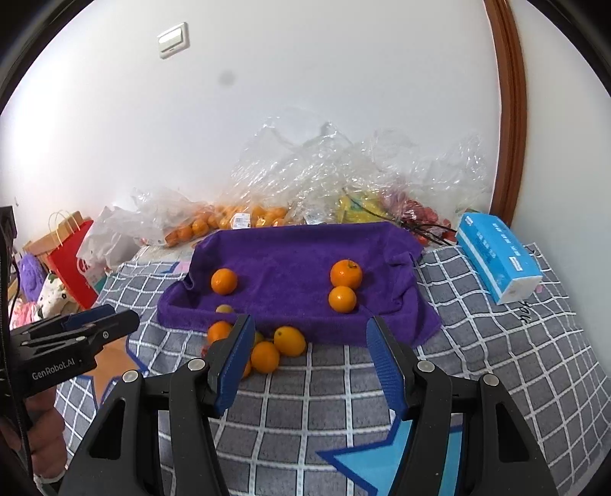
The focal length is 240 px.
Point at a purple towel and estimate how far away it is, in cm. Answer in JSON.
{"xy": [281, 266], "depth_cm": 38.2}
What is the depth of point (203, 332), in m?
0.288
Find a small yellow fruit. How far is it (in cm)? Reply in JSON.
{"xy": [289, 342], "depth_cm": 23.8}
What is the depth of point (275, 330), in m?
0.262
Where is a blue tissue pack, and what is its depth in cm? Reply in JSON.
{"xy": [503, 264], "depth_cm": 23.6}
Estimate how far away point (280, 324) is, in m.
0.258
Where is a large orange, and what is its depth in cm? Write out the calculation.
Location: (346, 272)
Edges: (330, 271), (362, 276)
Apparent size = √((362 − 330)² + (276 − 271)²) = 32 px
Real size ≈ 4.2 cm
Distance from the camera = focal length × real size / apparent size = 240 × 4.2 / 32 = 31.5 cm
